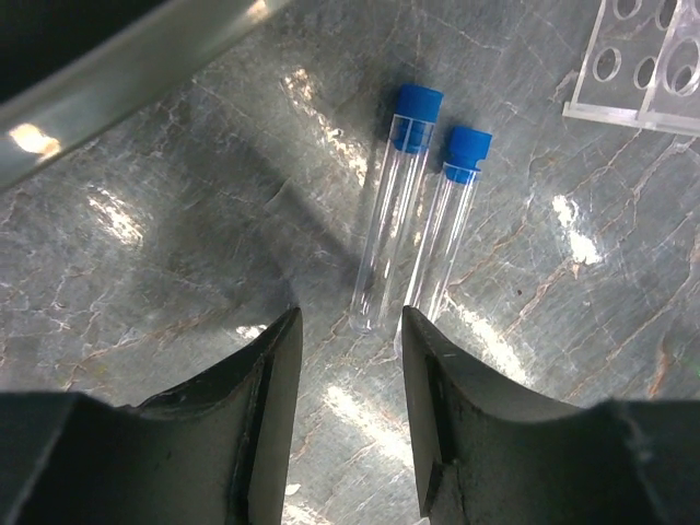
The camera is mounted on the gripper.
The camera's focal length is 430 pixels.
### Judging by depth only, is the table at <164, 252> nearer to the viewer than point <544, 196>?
yes

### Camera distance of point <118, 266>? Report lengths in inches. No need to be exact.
approximately 5 inches

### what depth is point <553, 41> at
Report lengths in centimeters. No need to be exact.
approximately 14 centimeters

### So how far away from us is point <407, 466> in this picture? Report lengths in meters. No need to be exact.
approximately 0.21 meters

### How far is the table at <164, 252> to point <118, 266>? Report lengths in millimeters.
approximately 14 millimeters

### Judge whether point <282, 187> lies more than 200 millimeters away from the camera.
no

